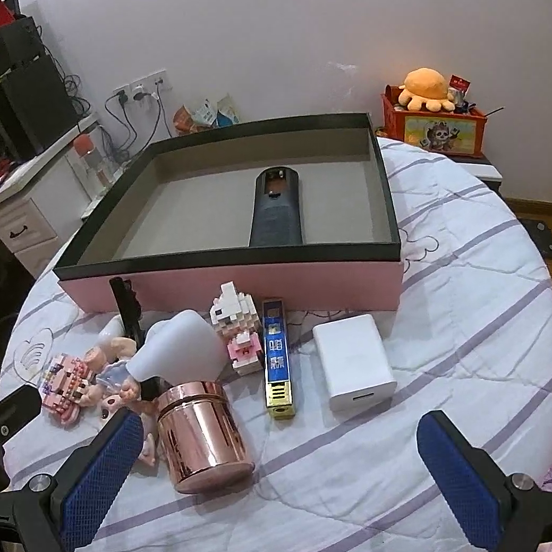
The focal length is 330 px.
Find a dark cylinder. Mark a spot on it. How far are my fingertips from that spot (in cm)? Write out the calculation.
Where the fingertips would meet: at (280, 410), depth ≈ 12.9 cm
Dark cylinder: at (276, 211), depth ≈ 28.1 cm
Forward = object depth - fingertip depth = 28.1 - 12.9 = 15.2 cm
Right of the fingertips ≈ -0.3 cm
Down from the fingertips ≈ -13.4 cm
Straight-line distance = sqrt(forward^2 + right^2 + down^2) = sqrt(15.2^2 + (-0.3)^2 + (-13.4)^2) = 20.3 cm
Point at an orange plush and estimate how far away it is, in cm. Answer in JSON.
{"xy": [426, 86], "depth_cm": 74.1}
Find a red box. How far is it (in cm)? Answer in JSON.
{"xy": [435, 129], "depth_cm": 82.3}
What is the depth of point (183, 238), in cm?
30.8
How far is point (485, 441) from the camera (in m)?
0.151
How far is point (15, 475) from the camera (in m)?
0.189
